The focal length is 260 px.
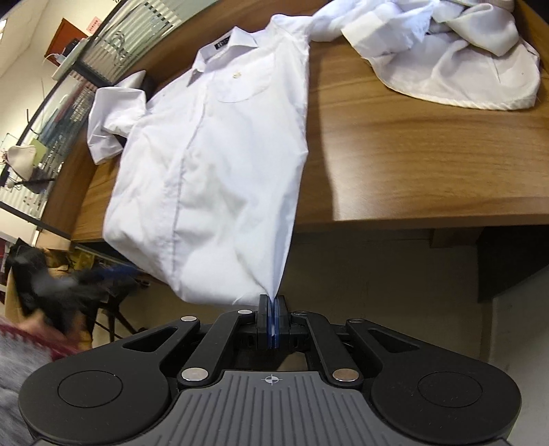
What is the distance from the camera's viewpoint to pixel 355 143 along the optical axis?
0.256m

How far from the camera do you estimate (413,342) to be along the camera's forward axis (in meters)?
0.067

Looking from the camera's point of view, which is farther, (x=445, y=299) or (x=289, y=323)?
(x=445, y=299)

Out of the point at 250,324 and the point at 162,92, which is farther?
the point at 162,92

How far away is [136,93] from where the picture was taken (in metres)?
0.615

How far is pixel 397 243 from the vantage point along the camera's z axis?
90.6 cm

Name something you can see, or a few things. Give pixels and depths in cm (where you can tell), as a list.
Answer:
- red band (56,351)
- wooden worktop (428,154): 20.9 cm

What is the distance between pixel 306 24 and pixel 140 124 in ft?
1.577

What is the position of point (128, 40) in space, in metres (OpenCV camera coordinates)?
(-0.468, -0.635, 0.544)

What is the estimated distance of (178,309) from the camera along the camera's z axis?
1.319 meters

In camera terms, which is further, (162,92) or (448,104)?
(162,92)

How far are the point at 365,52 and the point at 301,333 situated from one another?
0.346m

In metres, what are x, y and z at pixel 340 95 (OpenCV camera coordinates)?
(0.085, -0.184, 0.290)

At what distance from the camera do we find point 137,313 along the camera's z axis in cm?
150.7

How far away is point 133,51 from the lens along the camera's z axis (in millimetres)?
591

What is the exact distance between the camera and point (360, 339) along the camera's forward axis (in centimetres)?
7.3

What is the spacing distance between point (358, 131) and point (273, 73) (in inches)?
8.16

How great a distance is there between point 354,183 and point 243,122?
0.650 ft
